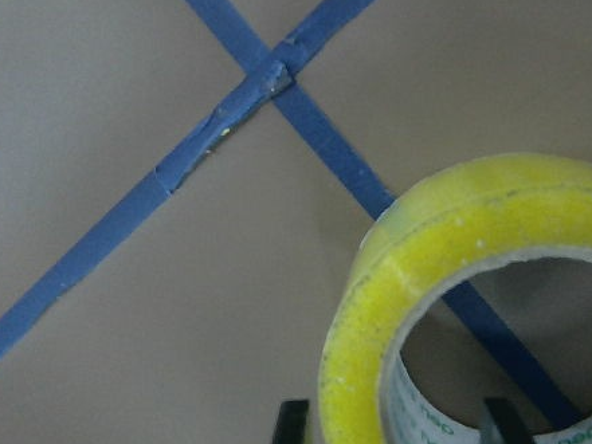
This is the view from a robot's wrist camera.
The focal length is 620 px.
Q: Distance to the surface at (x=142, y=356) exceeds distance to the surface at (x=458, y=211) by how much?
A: 8.2 cm
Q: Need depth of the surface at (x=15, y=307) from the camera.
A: 22.6 cm
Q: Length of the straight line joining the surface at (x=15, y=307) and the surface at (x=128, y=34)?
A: 10.4 cm
